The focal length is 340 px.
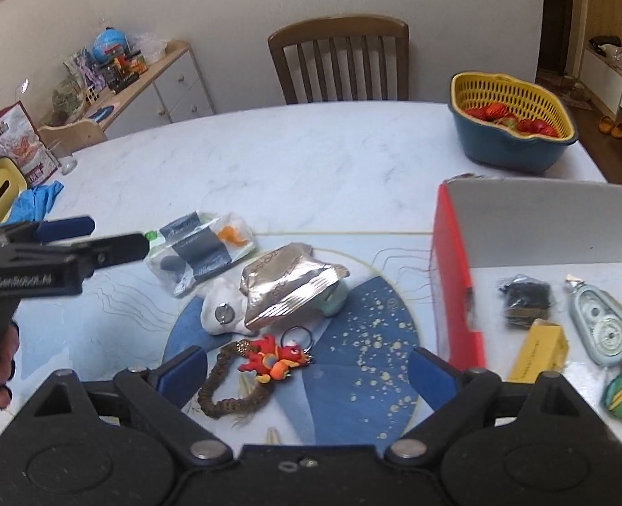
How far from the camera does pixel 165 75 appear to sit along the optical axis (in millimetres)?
949

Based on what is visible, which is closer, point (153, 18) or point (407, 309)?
point (407, 309)

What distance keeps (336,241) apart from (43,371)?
0.416 meters

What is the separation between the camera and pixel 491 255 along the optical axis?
0.295m

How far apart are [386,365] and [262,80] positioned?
4.001 ft

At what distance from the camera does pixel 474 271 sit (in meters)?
0.308

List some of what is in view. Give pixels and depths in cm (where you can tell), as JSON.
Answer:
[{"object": "yellow carton", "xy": [538, 349], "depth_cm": 21.6}, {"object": "braided brown ring", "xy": [226, 390]}, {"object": "white plush", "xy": [221, 308], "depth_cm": 30.2}, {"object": "table", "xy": [317, 161], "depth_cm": 46.0}, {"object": "crumpled silver foil bag", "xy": [290, 287], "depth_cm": 28.1}, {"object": "pale oval case", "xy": [600, 321], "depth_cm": 22.6}]

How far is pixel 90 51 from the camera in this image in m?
0.916

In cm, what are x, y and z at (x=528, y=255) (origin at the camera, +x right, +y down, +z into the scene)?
(21.6, -0.1, 28.8)

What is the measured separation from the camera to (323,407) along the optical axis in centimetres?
25.9

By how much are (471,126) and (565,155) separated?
0.205m

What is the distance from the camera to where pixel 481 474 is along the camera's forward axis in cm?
4.4

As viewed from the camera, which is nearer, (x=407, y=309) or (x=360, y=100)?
(x=407, y=309)

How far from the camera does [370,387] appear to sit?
0.862 ft

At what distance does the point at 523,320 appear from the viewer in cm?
25.0

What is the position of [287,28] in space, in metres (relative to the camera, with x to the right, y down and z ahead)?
(-0.075, -0.732, 0.931)

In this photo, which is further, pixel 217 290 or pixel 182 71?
pixel 182 71

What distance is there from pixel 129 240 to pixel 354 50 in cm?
110.0
